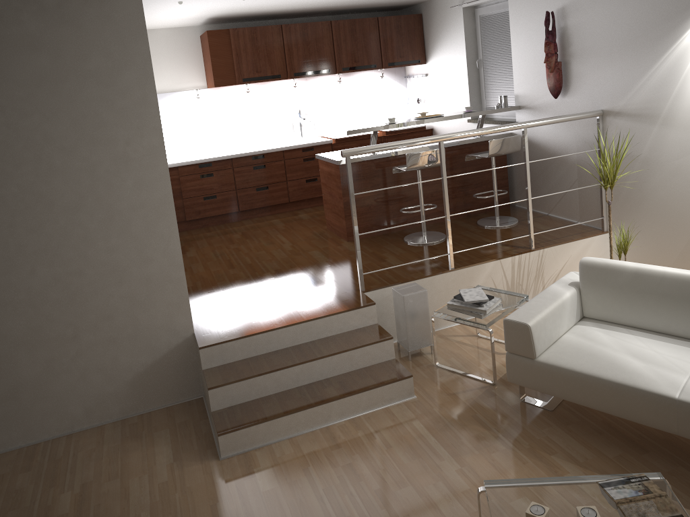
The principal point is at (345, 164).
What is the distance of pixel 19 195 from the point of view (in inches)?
136

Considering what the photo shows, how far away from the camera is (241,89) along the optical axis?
292 inches

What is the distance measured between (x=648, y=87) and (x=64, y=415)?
464cm

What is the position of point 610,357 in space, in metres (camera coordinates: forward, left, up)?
(3.12, -1.41, -1.02)

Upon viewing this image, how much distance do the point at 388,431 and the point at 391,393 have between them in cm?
28

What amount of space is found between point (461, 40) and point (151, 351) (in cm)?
471

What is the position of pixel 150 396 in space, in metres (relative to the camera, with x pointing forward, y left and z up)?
(3.84, 1.27, -1.51)

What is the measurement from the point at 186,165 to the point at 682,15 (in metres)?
4.98

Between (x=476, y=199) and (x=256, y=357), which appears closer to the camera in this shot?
(x=256, y=357)

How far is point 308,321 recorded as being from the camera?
3907 mm

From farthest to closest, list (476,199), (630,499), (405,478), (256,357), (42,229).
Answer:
1. (476,199)
2. (256,357)
3. (42,229)
4. (405,478)
5. (630,499)

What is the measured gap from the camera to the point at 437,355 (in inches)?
164

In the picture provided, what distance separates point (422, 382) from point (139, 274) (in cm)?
195

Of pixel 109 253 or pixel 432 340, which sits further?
pixel 432 340

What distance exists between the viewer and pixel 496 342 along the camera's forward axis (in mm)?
4255

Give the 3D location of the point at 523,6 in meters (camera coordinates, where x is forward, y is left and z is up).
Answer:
(5.65, -1.71, 1.51)

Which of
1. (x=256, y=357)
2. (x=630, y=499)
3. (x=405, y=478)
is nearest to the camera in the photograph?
(x=630, y=499)

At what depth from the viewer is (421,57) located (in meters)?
7.55

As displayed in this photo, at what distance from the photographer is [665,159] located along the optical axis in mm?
4408

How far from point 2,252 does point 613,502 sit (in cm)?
336

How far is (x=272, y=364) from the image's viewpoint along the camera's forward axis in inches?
144

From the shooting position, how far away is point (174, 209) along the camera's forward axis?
3.77 metres

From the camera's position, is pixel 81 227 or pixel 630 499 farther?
pixel 81 227
